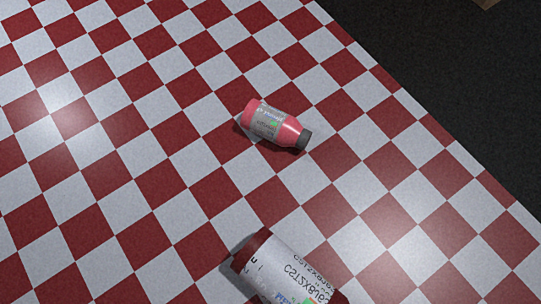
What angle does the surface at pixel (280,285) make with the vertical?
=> 75 degrees
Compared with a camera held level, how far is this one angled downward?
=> 68 degrees
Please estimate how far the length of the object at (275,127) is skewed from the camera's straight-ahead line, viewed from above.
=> 62 degrees
